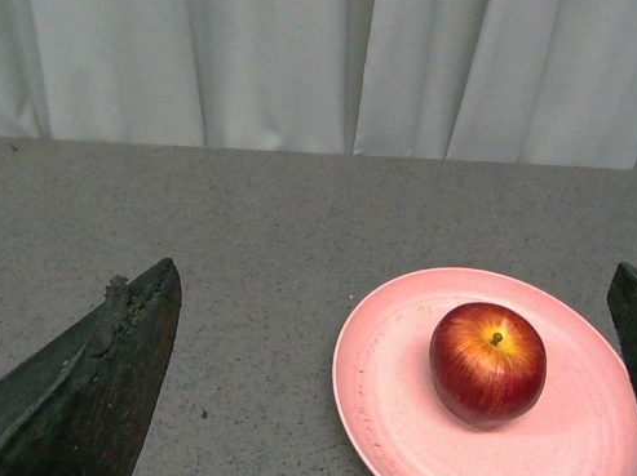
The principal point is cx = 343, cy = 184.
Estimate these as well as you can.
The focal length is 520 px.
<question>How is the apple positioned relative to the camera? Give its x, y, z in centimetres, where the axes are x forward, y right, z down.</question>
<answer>(33.8, 9.6, 11.4)</answer>
